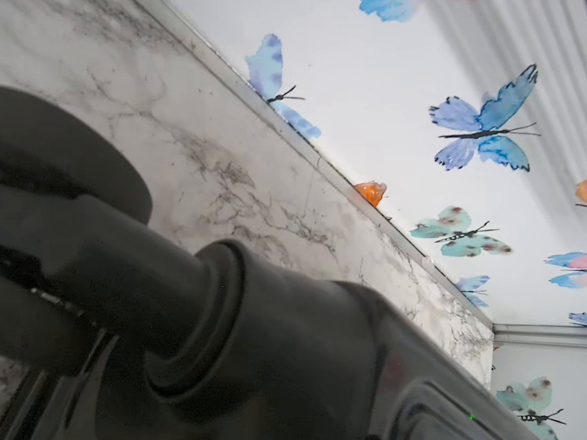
The spot at pixel (227, 104) is how far from the camera? Reply in plain English.
=> It's roughly 37.9 cm from the lens.
What is the depth value of the spot at pixel (544, 417)? Reply in plain English.
=> I'd estimate 75.3 cm.
Judge whether the spot at pixel (151, 88) lies more than 46 cm away from the camera. (Y/N)
=> N
how far between the spot at pixel (227, 104) and the spot at pixel (568, 106)
Reply in plain English.
=> 31.4 cm or so.
How far does the camera sit from the spot at pixel (430, 45)? Reply in plain English.
=> Depth: 36.6 cm.
In this picture, how far from the camera is the spot at pixel (386, 128)? Reply in plain English.
=> Looks like 44.5 cm.
Who's farther from the camera here, the spot at pixel (568, 106) or the spot at pixel (381, 257)? Reply in plain English.
=> The more distant is the spot at pixel (381, 257).
